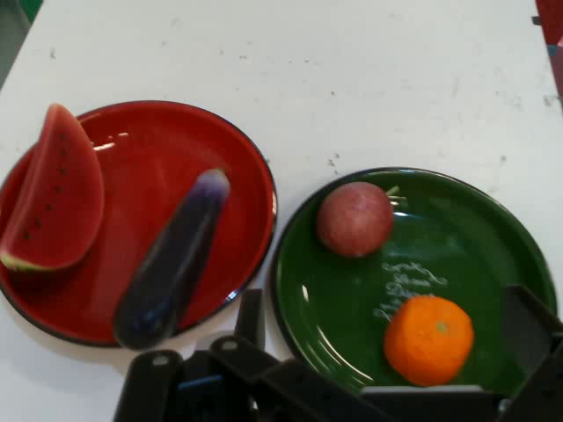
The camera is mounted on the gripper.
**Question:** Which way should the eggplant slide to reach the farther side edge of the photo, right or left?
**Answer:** right

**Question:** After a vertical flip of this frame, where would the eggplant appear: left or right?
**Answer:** left

